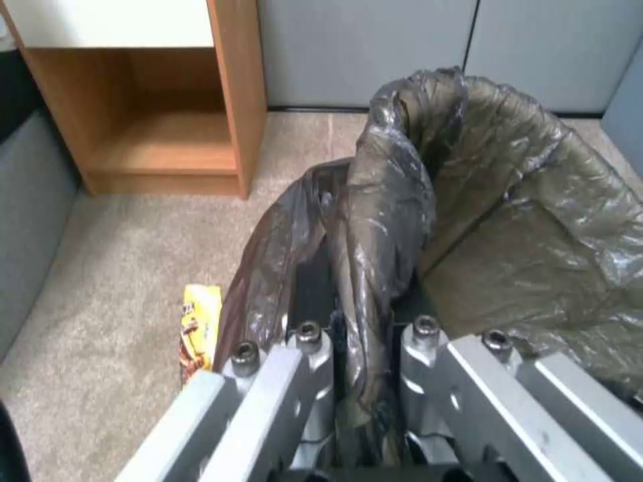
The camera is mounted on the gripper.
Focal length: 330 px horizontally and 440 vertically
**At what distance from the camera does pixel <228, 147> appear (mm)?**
About 826 millimetres

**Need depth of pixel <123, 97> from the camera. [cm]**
About 91.7 centimetres

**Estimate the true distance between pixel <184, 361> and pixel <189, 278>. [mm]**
About 156 millimetres

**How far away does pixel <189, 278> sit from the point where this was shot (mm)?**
About 682 millimetres

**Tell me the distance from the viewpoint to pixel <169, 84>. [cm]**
About 98.2 centimetres

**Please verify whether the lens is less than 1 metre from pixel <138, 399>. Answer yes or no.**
Yes

